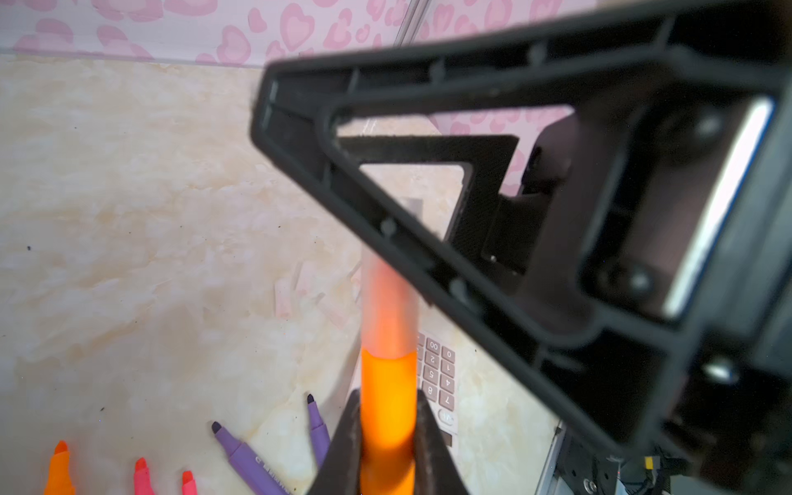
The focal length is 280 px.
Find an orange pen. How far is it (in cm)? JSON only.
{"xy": [389, 471], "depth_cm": 6.6}
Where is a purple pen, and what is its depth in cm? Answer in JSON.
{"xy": [248, 465], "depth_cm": 20.7}
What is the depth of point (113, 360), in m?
0.215
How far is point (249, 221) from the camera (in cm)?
32.8
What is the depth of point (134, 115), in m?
0.339
